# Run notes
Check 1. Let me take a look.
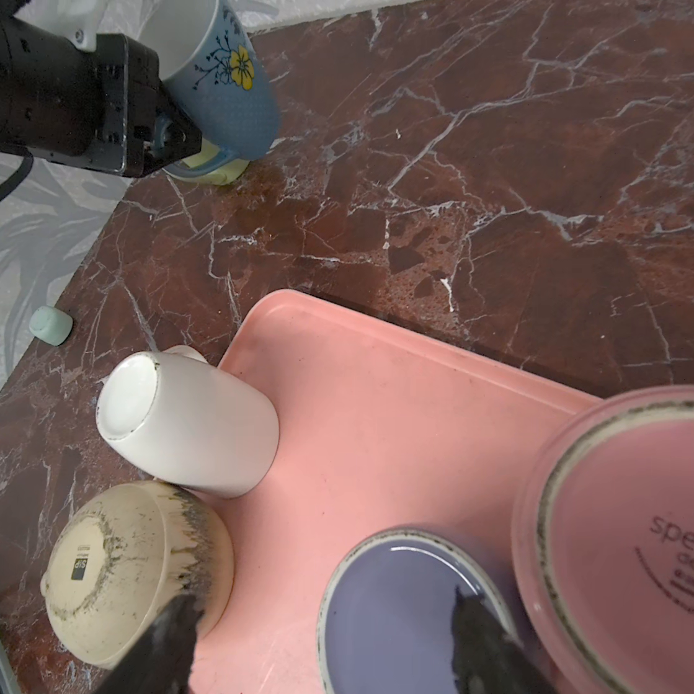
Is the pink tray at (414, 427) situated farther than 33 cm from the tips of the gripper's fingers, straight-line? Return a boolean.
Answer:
False
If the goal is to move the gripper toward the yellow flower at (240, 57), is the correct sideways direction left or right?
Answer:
Left
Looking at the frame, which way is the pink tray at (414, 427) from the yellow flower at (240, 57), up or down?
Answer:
Down
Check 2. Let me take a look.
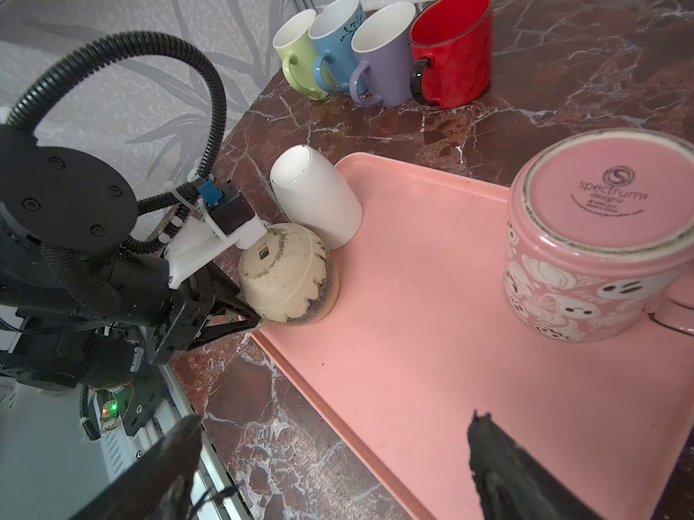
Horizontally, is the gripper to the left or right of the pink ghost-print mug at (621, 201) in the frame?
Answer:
Left
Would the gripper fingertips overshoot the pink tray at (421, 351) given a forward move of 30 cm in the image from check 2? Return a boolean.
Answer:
True
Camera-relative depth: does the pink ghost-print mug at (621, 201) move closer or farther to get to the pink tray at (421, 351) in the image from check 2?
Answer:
Farther
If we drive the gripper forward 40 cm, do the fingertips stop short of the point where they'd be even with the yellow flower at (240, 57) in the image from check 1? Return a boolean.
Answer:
False
